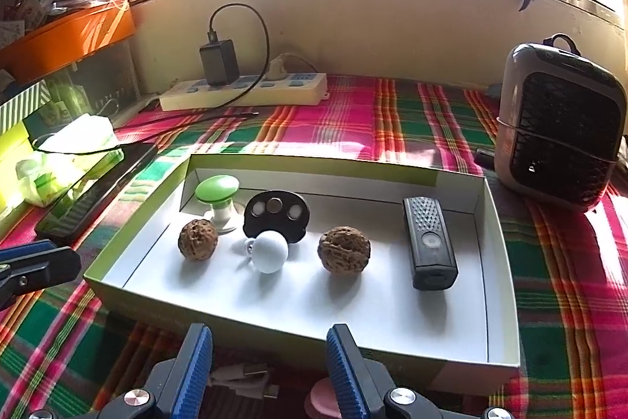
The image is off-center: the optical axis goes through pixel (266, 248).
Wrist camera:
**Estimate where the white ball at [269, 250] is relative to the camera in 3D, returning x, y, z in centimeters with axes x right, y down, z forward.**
(0.2, 0.1, 20.1)

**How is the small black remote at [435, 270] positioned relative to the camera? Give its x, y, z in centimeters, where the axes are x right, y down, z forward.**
(9.4, 1.2, 16.8)

